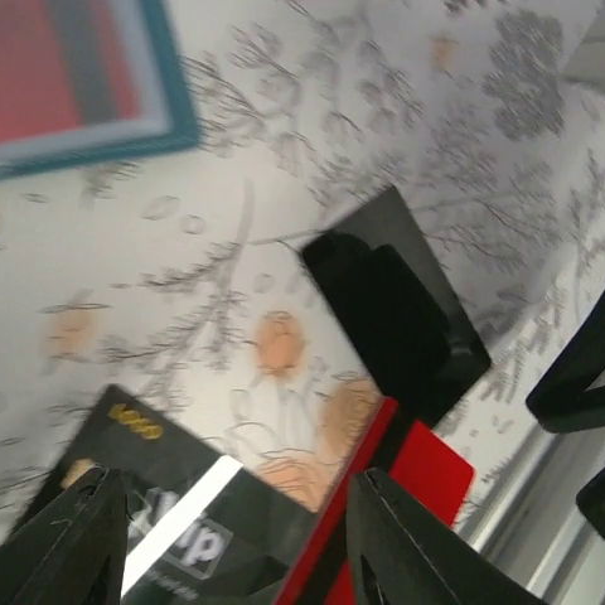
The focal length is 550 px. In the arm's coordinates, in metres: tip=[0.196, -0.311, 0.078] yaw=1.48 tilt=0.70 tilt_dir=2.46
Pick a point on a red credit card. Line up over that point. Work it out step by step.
Red credit card: pixel (20, 59)
Spot straight below the gripper: (138, 447)
Offset right in the picture ≈ -0.036 m
Offset up in the picture ≈ 0.107 m
Picture right, in the arm's axes = (cos(yaw), sin(yaw)) = (cos(1.48), sin(1.48)) = (0.091, 0.996)
Picture up, in the arm's axes = (-sin(yaw), cos(yaw)) = (-0.996, 0.091)
Move = offset right · picture right + offset up · picture up = -0.036 · (0.091, 0.996) + 0.107 · (-0.996, 0.091) = (-0.110, -0.026) m
Goal = tip + move = (0.196, -0.311) + (-0.110, -0.026) = (0.086, -0.337) m
Distance to move = √((-0.110)² + (-0.026)²) = 0.113 m
Lined up before moving (within 0.02 m)? 0.113 ≥ 0.02, so no
